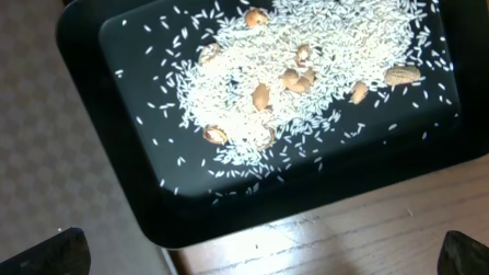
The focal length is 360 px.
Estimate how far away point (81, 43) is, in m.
0.253
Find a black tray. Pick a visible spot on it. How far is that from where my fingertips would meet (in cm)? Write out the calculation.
Where the fingertips would meet: pixel (258, 261), depth: about 9.5 cm
Black tray: pixel (387, 156), depth: about 28.5 cm
Ahead = object depth - fingertip depth = 28.5 - 9.5 = 19.0 cm
Right of the fingertips: about 10.4 cm
Down from the fingertips: about -1.5 cm
Distance = sqrt(ahead^2 + right^2 + down^2) = sqrt(19.0^2 + 10.4^2 + (-1.5)^2) = 21.7 cm
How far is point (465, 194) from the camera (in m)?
0.297
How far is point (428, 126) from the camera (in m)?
0.282
